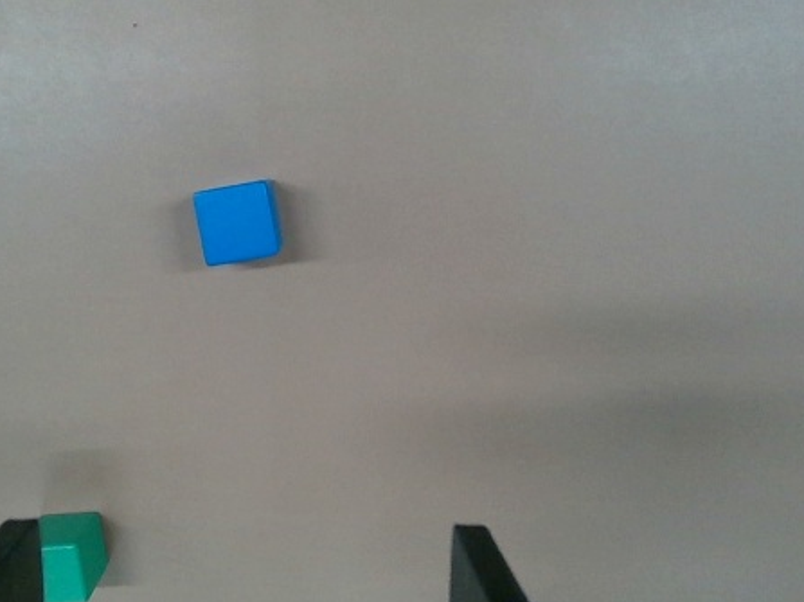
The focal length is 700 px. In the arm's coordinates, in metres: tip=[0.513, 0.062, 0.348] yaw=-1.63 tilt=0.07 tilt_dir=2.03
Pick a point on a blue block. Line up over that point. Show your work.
Blue block: pixel (238, 223)
Spot straight below the gripper: (309, 297)
Offset right in the image ≈ -0.043 m
Offset up in the image ≈ 0.058 m
Image right, in the arm's axes = (cos(yaw), sin(yaw)) = (cos(-1.63), sin(-1.63)) = (-0.059, -0.998)
Image up, in the arm's axes = (-sin(yaw), cos(yaw)) = (0.998, -0.059)
Move = offset right × image right + offset up × image up = -0.043 × (-0.059, -0.998) + 0.058 × (0.998, -0.059) = (0.060, 0.039) m
New position = tip + move = (0.513, 0.062) + (0.060, 0.039) = (0.573, 0.101) m
Length of the move = √(0.060² + 0.039²) = 0.072 m
Lined up already (within 0.02 m)? 0.072 ≥ 0.02, so no
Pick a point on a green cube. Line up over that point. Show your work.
Green cube: pixel (74, 557)
Spot straight below the gripper: (309, 297)
Offset right in the image ≈ -0.173 m
Offset up in the image ≈ -0.188 m
Image right, in the arm's axes = (cos(yaw), sin(yaw)) = (cos(-1.63), sin(-1.63)) = (-0.059, -0.998)
Image up, in the arm's axes = (-sin(yaw), cos(yaw)) = (0.998, -0.059)
Move = offset right × image right + offset up × image up = -0.173 × (-0.059, -0.998) + (-0.188) × (0.998, -0.059) = (-0.177, 0.184) m
New position = tip + move = (0.513, 0.062) + (-0.177, 0.184) = (0.336, 0.246) m
Length of the move = √((-0.177)² + 0.184²) = 0.255 m
Lined up already (within 0.02 m)? 0.255 ≥ 0.02, so no
